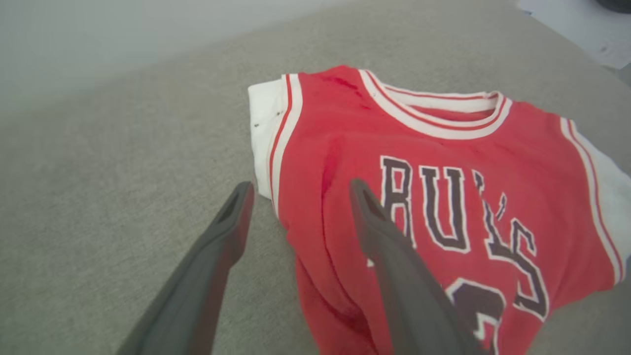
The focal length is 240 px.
How far is the spot at pixel (303,179) located from the spot at pixel (518,237), in centimetres? Digits only.
17.5
Between the spot at pixel (63,67) and the spot at pixel (526,299), what's the distance, in centimetres? Digits only.
57.4
does the spot at pixel (526,299) exceed 8.8 centimeters in distance from the camera
(Y/N)
Y
How far away does the spot at pixel (277,32) sit from the point where this was shot, in centimetres? Digits only.
30.4
Depth-wise, the spot at pixel (341,239) or the spot at pixel (369,206): which comes first?
spot at pixel (369,206)
Between the spot at pixel (63,67) and the spot at pixel (303,179), what's closest to the camera?
spot at pixel (303,179)
How far does the camera sit from the spot at pixel (518,237), in centimetres? Digits only.
18.2
